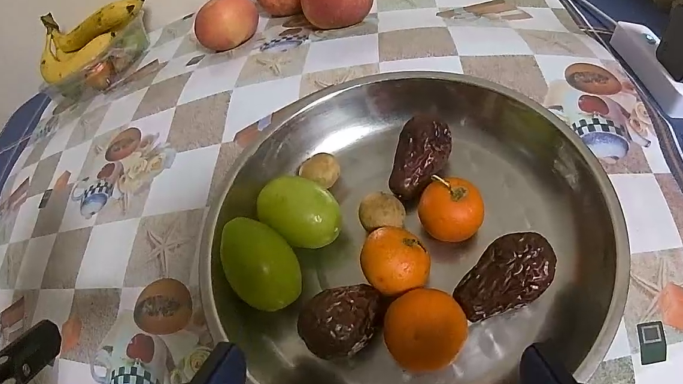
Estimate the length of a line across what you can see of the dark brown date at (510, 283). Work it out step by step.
True size ≈ 3.5 cm
Edge pixels: (487, 247), (524, 305)
Size in pixels = √((524 − 487)² + (305 − 247)²) = 69 px
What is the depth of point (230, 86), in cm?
30.4
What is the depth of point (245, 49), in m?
0.34
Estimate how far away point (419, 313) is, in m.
0.17
